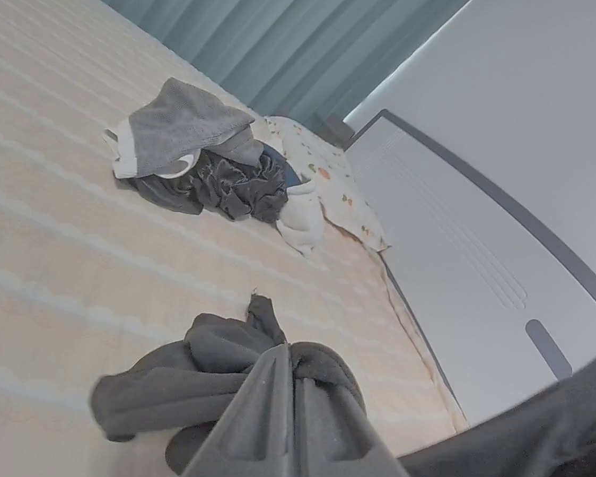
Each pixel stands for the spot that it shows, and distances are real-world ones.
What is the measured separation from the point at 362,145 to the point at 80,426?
1.387 meters

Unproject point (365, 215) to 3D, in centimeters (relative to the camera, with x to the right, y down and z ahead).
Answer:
(22.6, -7.7, 91.2)

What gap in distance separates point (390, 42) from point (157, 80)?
55.51 inches

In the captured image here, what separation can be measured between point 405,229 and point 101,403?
913 mm

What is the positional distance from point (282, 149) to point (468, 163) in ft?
2.174

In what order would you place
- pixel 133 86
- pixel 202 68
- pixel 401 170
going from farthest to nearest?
pixel 202 68
pixel 401 170
pixel 133 86

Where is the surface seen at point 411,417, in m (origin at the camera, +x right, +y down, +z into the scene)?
(0.208, 0.331, 0.441)

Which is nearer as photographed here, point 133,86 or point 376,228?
point 133,86

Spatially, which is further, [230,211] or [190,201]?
[230,211]

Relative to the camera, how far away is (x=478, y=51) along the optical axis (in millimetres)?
990

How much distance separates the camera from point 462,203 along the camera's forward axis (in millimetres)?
780

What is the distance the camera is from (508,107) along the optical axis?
78.0 cm

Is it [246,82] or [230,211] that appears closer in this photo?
[230,211]

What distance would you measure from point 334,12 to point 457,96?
32.59 inches

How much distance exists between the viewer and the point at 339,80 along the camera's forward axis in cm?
148.8

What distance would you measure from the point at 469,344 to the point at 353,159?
3.149 feet

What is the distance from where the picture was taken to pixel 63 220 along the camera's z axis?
0.227 m

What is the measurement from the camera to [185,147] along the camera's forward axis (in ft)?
1.129

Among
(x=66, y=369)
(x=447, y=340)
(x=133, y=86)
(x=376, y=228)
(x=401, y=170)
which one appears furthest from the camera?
(x=401, y=170)

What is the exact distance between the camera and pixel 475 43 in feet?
3.345

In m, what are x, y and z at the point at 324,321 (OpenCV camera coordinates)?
(0.046, 0.144, 0.471)

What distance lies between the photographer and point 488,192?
72.8 cm

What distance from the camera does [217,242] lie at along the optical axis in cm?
40.0
